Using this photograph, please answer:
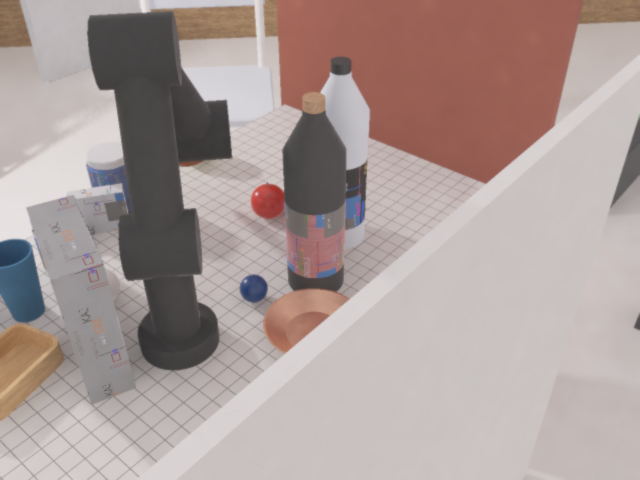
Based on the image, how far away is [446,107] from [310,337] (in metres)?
0.818

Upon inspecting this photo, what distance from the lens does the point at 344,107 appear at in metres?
0.972

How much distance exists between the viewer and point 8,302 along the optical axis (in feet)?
3.151

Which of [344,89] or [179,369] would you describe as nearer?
[179,369]

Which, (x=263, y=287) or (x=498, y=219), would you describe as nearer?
(x=498, y=219)

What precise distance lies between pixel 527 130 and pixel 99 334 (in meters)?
0.775

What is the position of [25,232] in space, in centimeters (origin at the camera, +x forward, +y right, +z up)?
(242.3, -105.8, 2.7)

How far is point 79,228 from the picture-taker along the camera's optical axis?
81.1 centimetres

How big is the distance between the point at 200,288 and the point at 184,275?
203 millimetres

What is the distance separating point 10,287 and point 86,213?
223 millimetres

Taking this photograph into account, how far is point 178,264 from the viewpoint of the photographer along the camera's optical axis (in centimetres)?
81.6

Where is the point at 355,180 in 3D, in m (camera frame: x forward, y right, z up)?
(1.044, 0.055, 0.092)

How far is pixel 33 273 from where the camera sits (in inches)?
37.52

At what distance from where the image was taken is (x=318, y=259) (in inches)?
38.62

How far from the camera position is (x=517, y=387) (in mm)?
1155

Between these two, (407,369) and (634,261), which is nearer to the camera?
(407,369)

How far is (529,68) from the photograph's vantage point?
3.624ft
